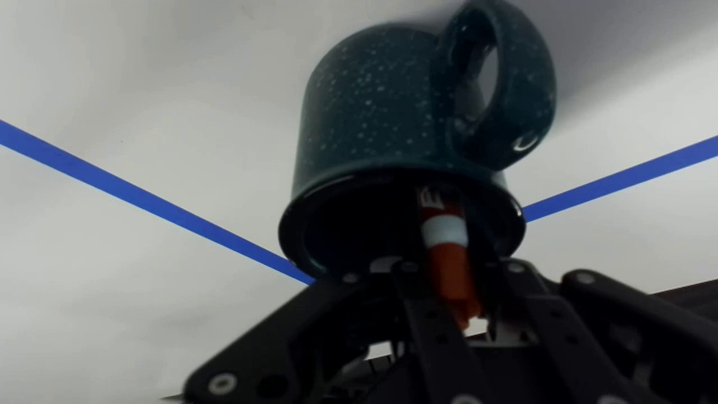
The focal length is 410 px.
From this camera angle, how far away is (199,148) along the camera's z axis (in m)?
0.26

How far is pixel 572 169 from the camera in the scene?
0.28 m

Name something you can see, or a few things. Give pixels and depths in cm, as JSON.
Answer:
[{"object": "red marker", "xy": [450, 270], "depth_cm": 14.0}]

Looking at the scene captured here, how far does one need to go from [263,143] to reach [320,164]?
0.374 ft

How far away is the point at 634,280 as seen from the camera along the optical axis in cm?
43.1

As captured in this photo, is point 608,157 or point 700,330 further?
point 608,157

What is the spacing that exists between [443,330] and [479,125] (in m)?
0.08

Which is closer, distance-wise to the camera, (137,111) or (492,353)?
(492,353)

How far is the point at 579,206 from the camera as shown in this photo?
1.051ft

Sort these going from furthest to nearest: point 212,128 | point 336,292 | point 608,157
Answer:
point 608,157 → point 212,128 → point 336,292

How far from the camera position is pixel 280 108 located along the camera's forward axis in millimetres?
234

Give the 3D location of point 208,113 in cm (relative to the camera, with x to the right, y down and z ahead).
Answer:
(-8.7, -5.2, 23.6)

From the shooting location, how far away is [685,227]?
1.144 feet

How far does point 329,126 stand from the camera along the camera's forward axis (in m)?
0.17

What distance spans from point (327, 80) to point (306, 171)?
50mm

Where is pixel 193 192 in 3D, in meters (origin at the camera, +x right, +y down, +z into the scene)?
(-0.121, -0.008, 0.297)

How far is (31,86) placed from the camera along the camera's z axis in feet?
0.72

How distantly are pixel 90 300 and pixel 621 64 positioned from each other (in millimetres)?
526
